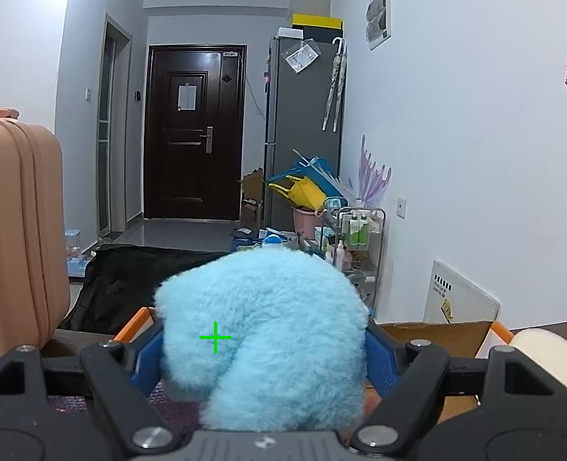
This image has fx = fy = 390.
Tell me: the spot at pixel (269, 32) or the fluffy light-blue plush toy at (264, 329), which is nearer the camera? the fluffy light-blue plush toy at (264, 329)
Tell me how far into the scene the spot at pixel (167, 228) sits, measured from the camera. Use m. 4.17m
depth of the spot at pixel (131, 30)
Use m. 3.42m
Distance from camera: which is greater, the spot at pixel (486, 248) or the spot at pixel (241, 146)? the spot at pixel (241, 146)
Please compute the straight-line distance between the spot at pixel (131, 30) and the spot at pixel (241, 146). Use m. 1.83m
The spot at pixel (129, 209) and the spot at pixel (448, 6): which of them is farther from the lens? the spot at pixel (129, 209)
